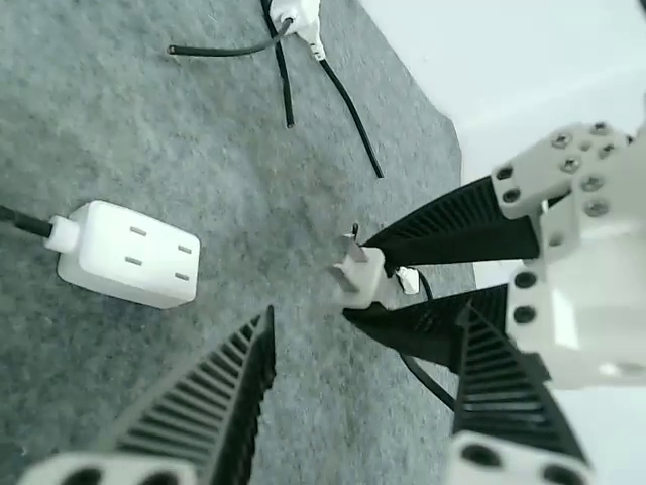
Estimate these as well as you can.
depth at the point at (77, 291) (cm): 16.5
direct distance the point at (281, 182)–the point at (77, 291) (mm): 139
